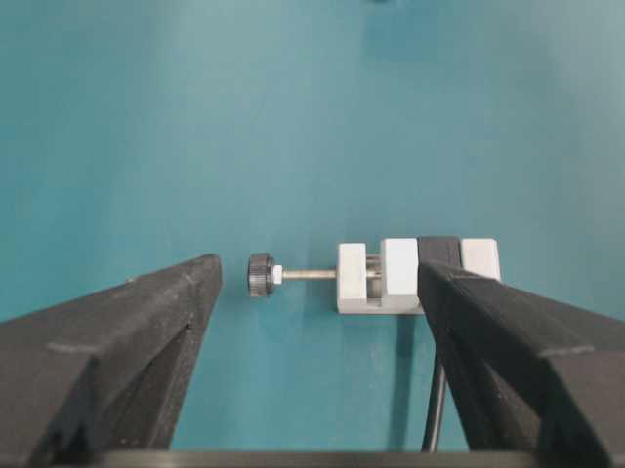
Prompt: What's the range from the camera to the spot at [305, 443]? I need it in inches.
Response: 9.3 in

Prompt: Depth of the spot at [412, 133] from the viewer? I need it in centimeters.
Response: 29.8 cm

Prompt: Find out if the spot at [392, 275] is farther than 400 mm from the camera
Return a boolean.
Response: false

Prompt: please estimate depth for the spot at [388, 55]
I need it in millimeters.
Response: 321 mm

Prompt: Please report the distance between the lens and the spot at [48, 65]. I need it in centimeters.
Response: 32.8 cm

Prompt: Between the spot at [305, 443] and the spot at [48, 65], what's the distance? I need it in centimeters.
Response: 23.5 cm

